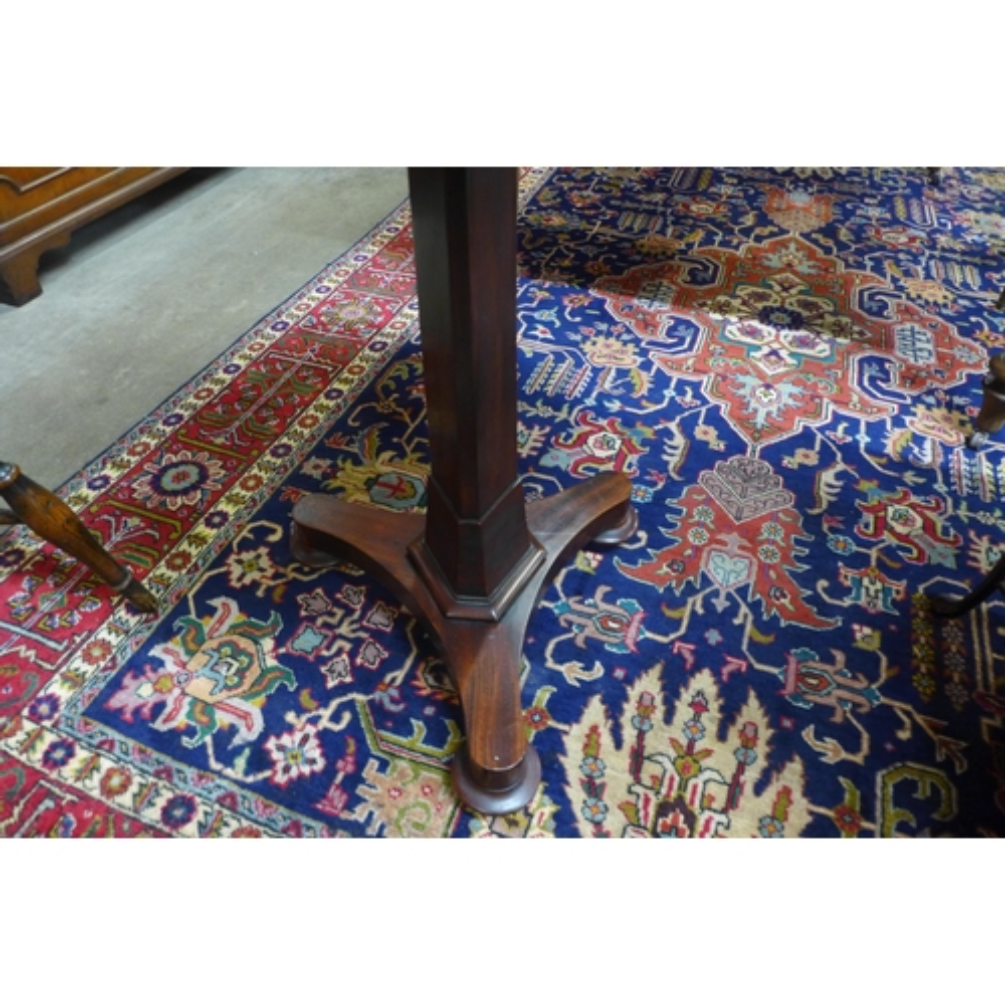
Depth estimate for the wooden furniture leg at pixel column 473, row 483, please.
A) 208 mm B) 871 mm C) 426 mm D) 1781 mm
B
